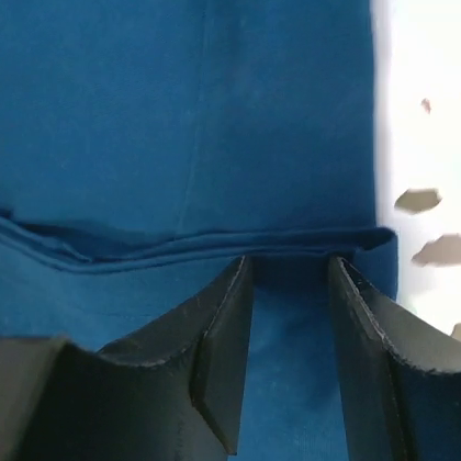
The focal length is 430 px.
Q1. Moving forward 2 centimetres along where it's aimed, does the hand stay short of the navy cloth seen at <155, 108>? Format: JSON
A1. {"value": true}

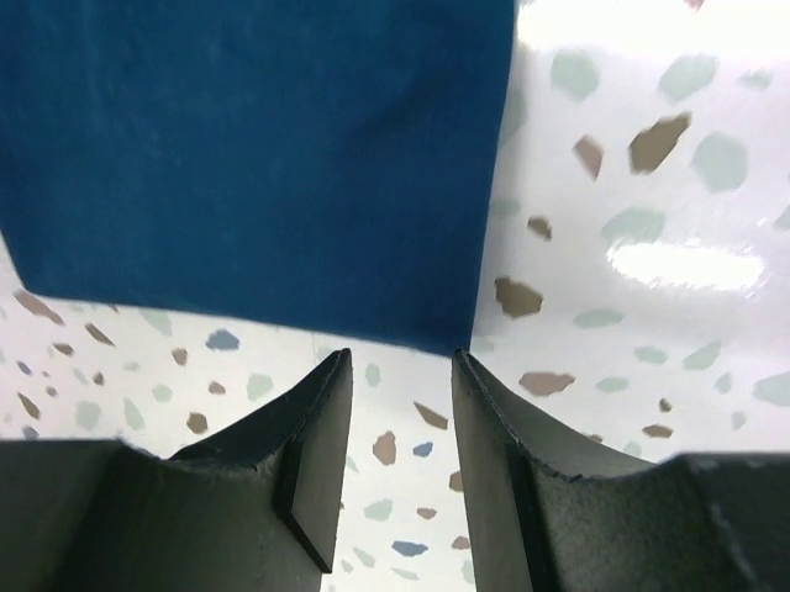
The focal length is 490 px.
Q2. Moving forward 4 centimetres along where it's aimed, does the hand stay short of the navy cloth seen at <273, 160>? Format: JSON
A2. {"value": true}

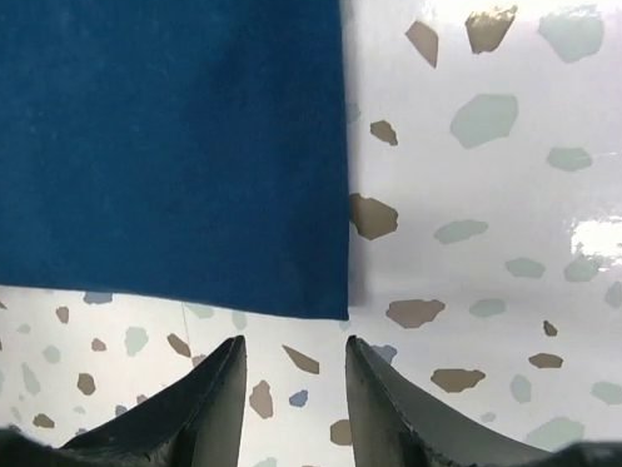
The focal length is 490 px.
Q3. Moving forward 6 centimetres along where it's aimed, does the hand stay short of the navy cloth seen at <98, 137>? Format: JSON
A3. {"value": true}

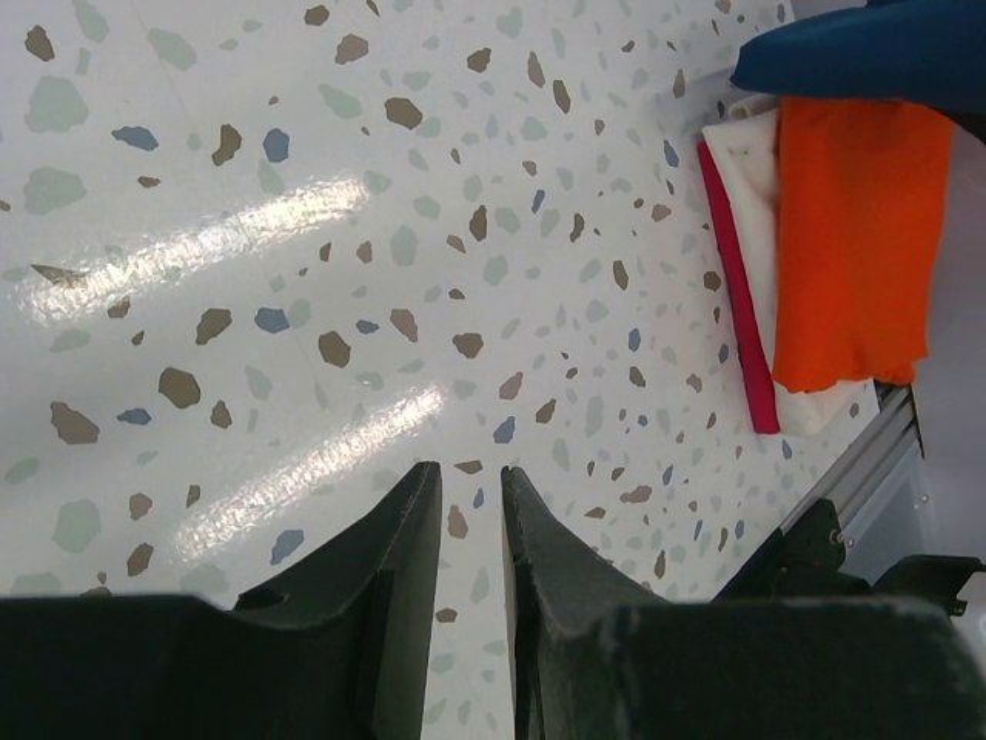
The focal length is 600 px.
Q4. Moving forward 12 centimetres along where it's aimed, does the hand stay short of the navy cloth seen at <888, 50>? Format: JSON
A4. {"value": true}

